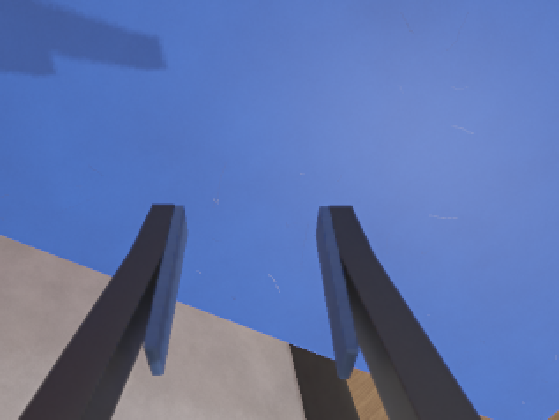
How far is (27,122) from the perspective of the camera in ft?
0.51

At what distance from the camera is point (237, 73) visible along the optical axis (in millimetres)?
160

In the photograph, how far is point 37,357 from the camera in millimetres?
395

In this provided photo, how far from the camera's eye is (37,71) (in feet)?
0.48

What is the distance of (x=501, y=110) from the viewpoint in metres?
0.19

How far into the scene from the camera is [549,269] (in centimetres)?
24.1

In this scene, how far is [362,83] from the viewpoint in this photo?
171 mm

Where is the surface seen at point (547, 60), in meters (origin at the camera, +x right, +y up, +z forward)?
(0.114, 0.065, 0.179)

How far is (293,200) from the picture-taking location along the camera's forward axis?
194 millimetres

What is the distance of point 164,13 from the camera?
0.475 feet
